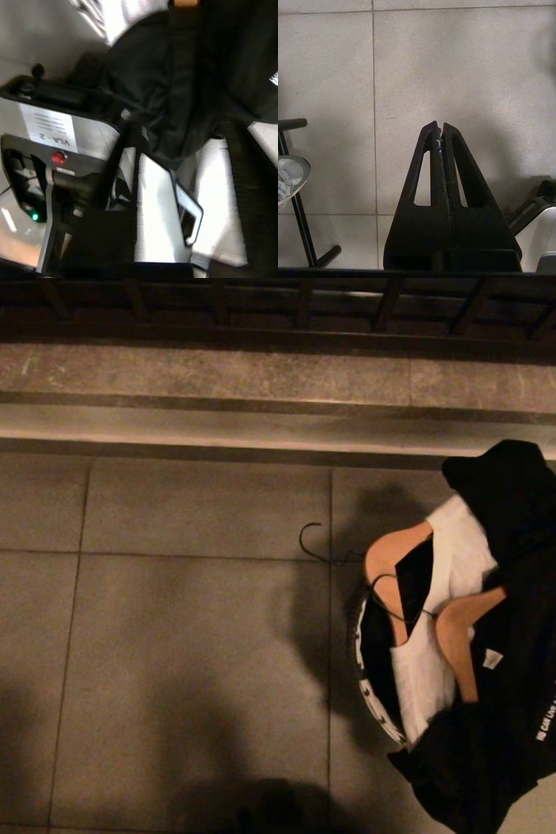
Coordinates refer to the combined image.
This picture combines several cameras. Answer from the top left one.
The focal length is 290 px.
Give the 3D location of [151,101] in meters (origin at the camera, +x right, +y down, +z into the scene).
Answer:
(0.014, -0.036, 0.284)

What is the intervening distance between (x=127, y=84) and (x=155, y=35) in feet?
0.180

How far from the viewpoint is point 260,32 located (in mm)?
196

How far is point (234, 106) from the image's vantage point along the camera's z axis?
0.764 feet

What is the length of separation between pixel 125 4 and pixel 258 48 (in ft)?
0.375

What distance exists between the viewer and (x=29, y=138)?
1.873 feet

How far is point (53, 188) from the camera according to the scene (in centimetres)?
66.9

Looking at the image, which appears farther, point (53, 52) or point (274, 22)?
point (53, 52)

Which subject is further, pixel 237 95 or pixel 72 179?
pixel 72 179

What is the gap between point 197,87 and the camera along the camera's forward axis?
250mm

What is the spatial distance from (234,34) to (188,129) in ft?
0.317

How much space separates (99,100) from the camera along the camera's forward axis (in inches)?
20.88

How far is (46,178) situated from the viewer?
65.0 cm

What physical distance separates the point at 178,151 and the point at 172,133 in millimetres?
24

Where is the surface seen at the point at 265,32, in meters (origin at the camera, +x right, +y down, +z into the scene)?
(0.087, -0.073, 0.194)

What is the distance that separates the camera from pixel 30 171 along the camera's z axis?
0.657 metres

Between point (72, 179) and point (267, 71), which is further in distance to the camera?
point (72, 179)

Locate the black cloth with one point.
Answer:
[187,72]
